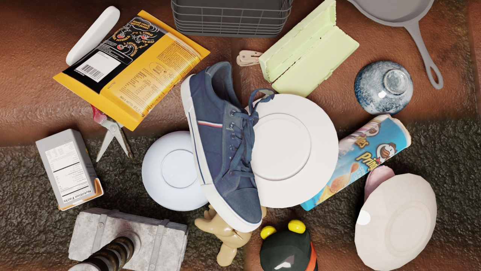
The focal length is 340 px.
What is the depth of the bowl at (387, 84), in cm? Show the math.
Edges: (354, 87), (413, 87)
Physical span ≈ 11.4 cm
Apparent span = 413 - 354 = 59 px
Depth = focal length · physical span / apparent span = 340 · 11.4 / 59 = 65.7 cm
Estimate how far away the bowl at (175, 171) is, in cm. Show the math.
Edges: (163, 135), (183, 211)
Physical span ≈ 13.8 cm
Apparent span = √((183 - 163)² + (211 - 135)²) = 79 px
Depth = focal length · physical span / apparent span = 340 · 13.8 / 79 = 59.4 cm
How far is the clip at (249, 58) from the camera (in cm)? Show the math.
Edges: (236, 63), (262, 53)
Physical span ≈ 5.3 cm
Apparent span = √((262 - 236)² + (63 - 53)²) = 28 px
Depth = focal length · physical span / apparent span = 340 · 5.3 / 28 = 64.4 cm
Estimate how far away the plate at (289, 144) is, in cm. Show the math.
Edges: (288, 93), (288, 207)
Physical span ≈ 20.1 cm
Apparent span = 207 - 93 = 114 px
Depth = focal length · physical span / apparent span = 340 · 20.1 / 114 = 59.9 cm
